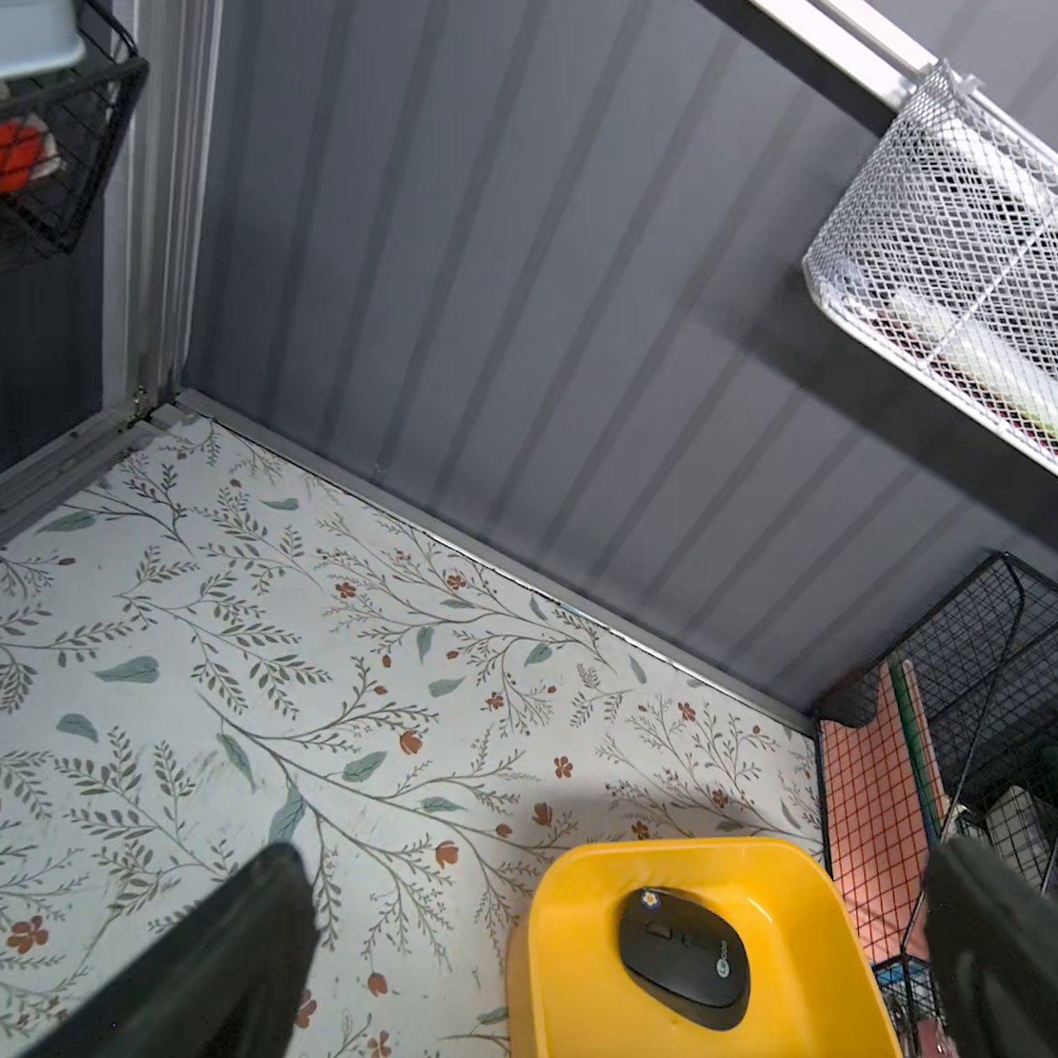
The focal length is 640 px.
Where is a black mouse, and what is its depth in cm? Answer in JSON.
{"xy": [683, 958], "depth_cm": 40.9}
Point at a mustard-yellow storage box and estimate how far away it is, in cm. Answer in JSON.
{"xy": [589, 977], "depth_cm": 39.8}
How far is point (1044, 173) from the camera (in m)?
0.33
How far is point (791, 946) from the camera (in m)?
0.47
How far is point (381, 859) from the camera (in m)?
0.39
